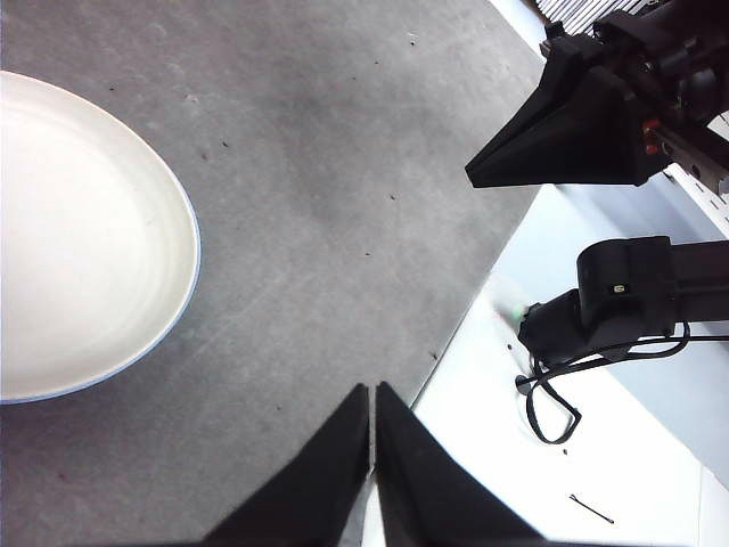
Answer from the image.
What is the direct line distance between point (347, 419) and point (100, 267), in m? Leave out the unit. 0.272
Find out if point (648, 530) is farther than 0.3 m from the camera yep
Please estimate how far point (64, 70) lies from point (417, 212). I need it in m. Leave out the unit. 0.312
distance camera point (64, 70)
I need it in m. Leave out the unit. 0.363
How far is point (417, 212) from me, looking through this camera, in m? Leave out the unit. 0.515
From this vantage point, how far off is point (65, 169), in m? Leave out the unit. 0.324
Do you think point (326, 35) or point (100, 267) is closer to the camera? point (100, 267)
